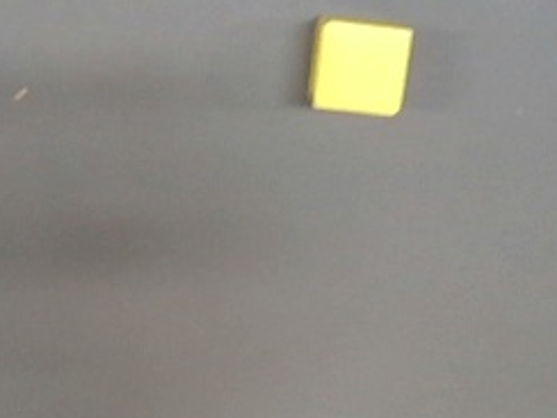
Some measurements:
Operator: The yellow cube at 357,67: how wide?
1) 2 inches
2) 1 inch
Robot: 1
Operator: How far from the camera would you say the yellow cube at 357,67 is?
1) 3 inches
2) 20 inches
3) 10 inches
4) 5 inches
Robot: 2
